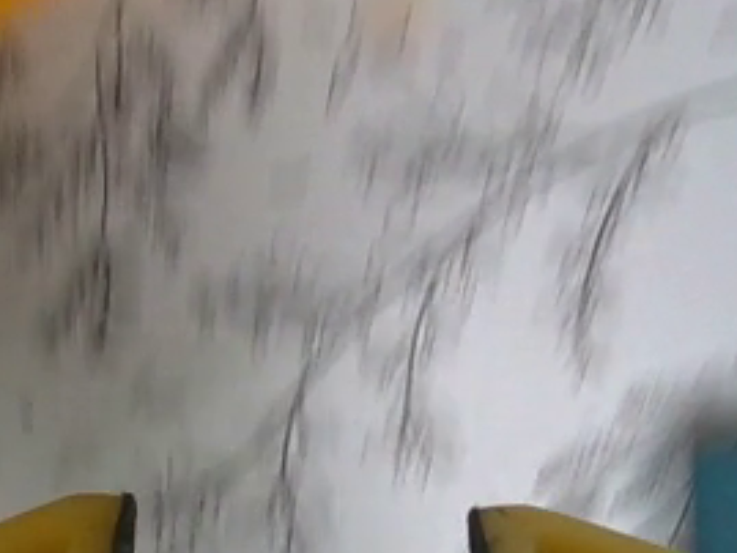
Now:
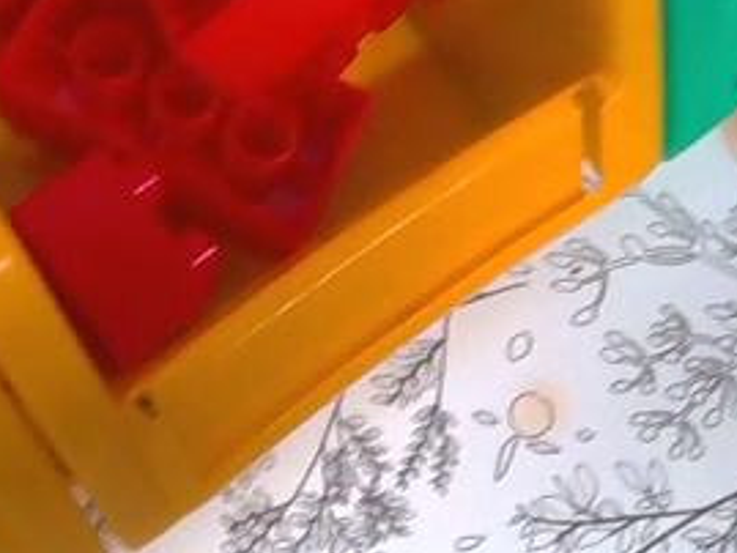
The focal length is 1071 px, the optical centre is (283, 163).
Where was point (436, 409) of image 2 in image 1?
[251, 9]
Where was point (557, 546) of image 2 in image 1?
[405, 184]
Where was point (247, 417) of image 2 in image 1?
out of view
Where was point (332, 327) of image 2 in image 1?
out of view
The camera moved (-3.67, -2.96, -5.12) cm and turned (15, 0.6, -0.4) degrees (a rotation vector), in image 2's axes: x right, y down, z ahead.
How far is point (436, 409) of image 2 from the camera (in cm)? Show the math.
Match in image 1: (251, 9)
Lens distortion: small
Corrected for the turn = (251, 9) rotated by (-15, -0.6, 0.4) degrees = (240, 291)
Shift in x = 240 − 436 = -196 px
Pixels from centre = 240 − 283 = -43 px
Depth = (focal length × move right − pixels from centre × move ahead) ÷ shift = (1071 × (-3.67) − (-43) × (-5.12)) ÷ (-196) = (-3930.57 − 220.16) ÷ (-196) = -4150.73 ÷ (-196) = 21.2 cm
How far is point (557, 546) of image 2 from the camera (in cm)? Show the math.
Match in image 1: (405, 184)
Lens distortion: small
Corrected for the turn = (405, 184) rotated by (-15, -0.6, 0.4) degrees = (397, 473)
Shift in x = 397 − 557 = -160 px
Pixels from centre = 397 − 283 = 114 px
Depth = (focal length × move right − pixels from centre × move ahead) ÷ shift = (1071 × (-3.67) − 114 × (-5.12)) ÷ (-160) = (-3930.57 − (-583.68)) ÷ (-160) = -3346.89 ÷ (-160) = 20.9 cm
